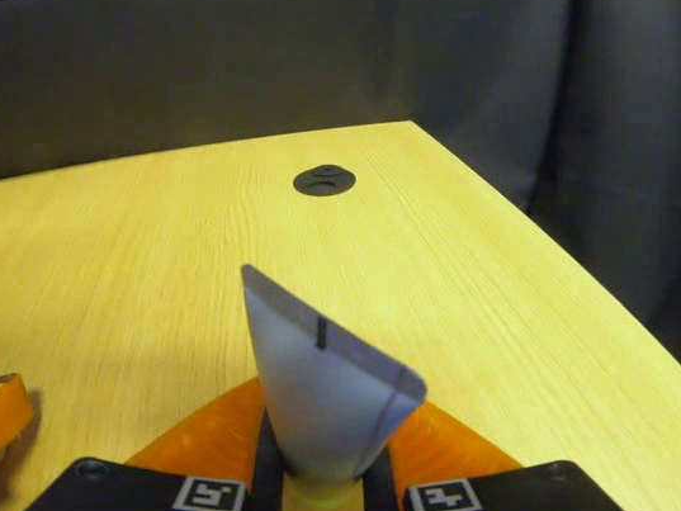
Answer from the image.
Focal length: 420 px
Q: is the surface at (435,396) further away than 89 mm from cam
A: yes
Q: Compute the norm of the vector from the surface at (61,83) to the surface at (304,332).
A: 427 mm
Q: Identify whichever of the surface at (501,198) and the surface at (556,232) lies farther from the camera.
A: the surface at (556,232)
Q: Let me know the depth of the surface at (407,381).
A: 72 mm
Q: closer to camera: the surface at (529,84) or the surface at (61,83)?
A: the surface at (61,83)
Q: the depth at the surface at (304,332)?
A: 79 mm
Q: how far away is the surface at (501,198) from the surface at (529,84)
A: 284 mm
